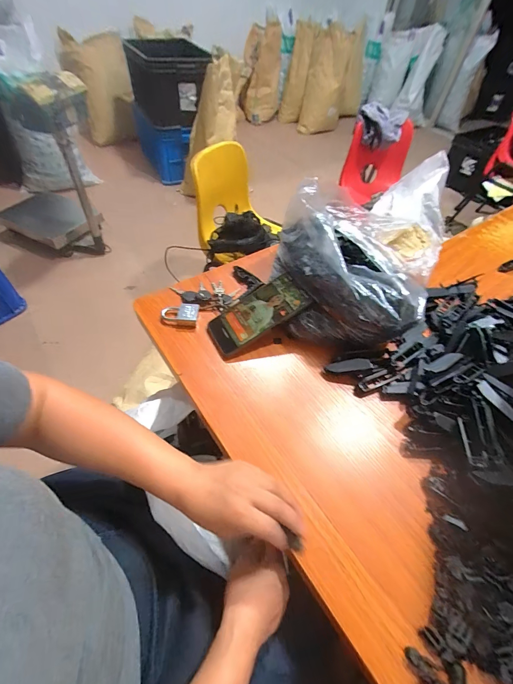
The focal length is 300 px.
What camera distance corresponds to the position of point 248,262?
63.5 cm

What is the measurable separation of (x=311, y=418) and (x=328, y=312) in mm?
162

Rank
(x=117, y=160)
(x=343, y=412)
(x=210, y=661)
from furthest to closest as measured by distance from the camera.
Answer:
(x=117, y=160)
(x=343, y=412)
(x=210, y=661)

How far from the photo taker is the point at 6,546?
0.579 feet

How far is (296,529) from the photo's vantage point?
0.319 m

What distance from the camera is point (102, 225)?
1662 millimetres

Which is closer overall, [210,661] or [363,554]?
[210,661]

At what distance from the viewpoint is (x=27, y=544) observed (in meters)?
0.185

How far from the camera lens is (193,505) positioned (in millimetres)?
311

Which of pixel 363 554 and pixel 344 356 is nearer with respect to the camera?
pixel 363 554

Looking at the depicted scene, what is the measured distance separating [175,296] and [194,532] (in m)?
0.378

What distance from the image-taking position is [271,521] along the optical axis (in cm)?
30.2

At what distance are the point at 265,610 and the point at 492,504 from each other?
0.279 meters

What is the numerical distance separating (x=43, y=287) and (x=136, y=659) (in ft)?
4.881

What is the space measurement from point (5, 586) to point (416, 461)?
42.4 cm

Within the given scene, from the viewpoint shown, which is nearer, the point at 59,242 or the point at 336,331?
the point at 336,331

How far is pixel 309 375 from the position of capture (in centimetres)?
47.2

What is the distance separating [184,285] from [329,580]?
500mm

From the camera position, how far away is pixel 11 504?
0.193m

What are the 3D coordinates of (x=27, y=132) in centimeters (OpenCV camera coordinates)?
(-121.1, -110.5, 159.0)

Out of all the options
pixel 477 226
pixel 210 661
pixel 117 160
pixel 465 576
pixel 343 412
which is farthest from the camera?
pixel 117 160

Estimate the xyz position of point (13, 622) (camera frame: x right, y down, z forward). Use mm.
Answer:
(-131, 151, 162)

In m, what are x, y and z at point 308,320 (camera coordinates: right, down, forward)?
(0.083, -0.035, 0.480)
